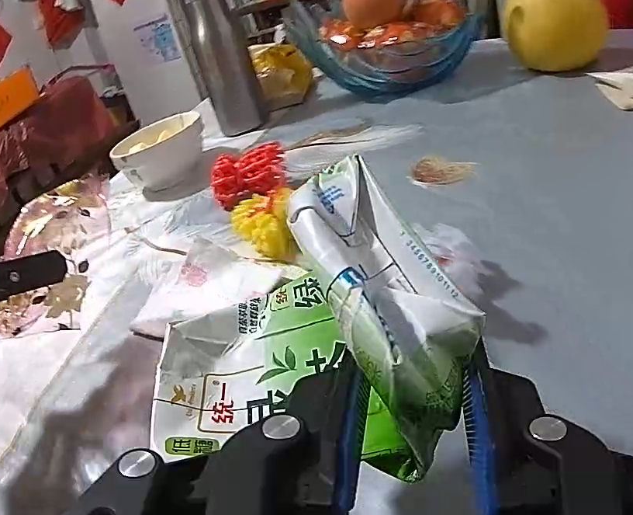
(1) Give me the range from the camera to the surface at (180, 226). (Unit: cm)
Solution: about 44.2 cm
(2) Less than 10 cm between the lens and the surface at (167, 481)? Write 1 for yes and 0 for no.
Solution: 1
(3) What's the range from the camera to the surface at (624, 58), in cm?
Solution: about 47.1 cm
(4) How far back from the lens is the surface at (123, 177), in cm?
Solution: about 61.9 cm
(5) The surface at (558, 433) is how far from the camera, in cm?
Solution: about 7.1 cm
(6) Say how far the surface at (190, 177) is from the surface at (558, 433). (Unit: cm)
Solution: about 51.4 cm
